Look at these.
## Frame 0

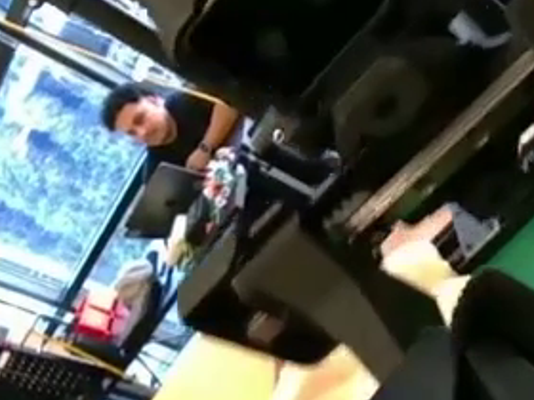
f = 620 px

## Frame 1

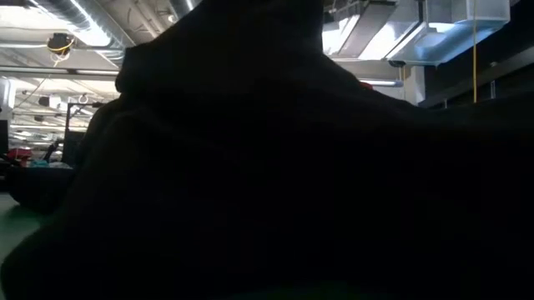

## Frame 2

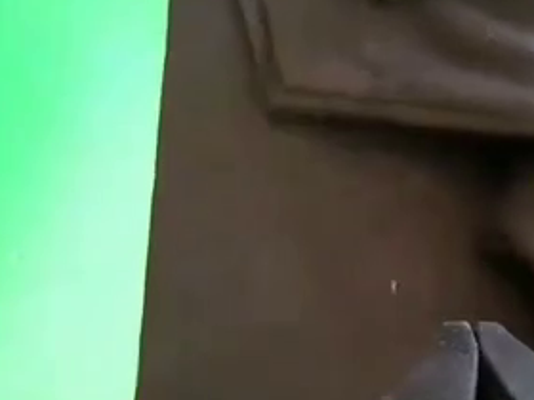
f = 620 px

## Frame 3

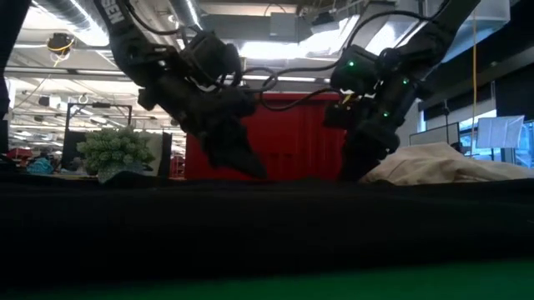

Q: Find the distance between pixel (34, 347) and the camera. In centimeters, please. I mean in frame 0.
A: 262.7
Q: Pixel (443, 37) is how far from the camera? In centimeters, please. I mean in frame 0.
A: 17.0
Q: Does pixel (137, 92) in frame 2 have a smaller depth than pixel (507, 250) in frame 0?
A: yes
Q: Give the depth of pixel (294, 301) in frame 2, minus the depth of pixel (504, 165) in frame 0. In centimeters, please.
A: -2.8
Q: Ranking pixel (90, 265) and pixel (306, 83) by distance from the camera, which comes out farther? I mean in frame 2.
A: pixel (306, 83)
